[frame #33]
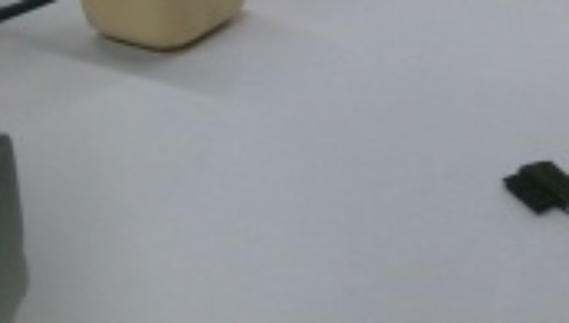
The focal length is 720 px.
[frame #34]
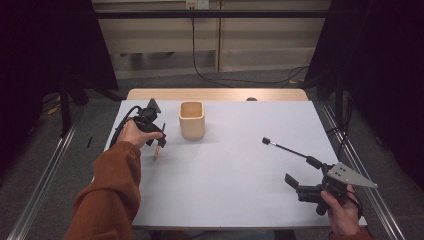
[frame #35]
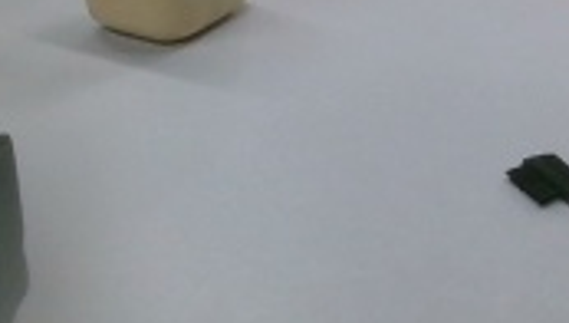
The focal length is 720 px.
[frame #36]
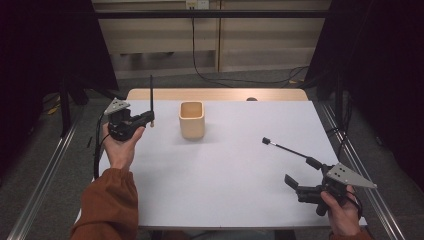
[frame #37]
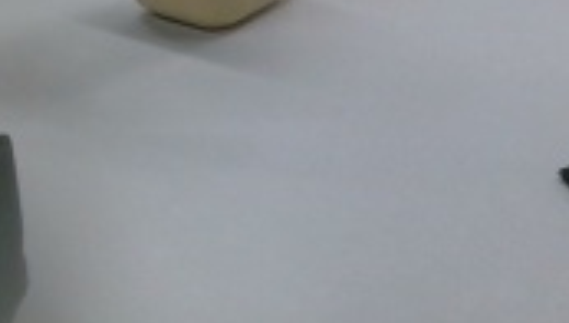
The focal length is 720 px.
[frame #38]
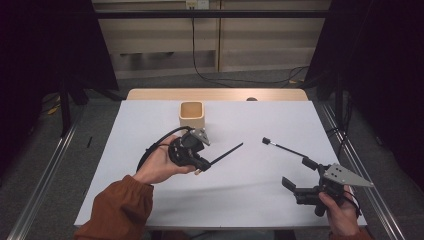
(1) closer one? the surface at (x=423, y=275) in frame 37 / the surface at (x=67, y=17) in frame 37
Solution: surface at (x=423, y=275) in frame 37
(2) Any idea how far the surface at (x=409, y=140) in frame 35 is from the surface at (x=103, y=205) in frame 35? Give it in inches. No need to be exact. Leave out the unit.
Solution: 5
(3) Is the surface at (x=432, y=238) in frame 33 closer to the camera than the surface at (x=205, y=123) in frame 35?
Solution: yes
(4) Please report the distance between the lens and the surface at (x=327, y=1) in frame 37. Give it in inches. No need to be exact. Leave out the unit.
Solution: 17
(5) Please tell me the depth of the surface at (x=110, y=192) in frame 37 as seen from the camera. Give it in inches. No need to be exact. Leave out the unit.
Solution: 12
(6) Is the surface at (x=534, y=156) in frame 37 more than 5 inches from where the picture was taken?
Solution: yes
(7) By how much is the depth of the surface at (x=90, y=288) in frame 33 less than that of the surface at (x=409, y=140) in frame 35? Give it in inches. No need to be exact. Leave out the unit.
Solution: 2
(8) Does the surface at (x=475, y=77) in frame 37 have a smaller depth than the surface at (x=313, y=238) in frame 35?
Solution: no
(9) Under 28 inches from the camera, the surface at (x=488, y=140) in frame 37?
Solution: yes
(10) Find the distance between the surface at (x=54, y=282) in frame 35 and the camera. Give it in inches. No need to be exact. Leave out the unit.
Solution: 10
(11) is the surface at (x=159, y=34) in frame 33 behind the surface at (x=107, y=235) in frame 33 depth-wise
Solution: yes
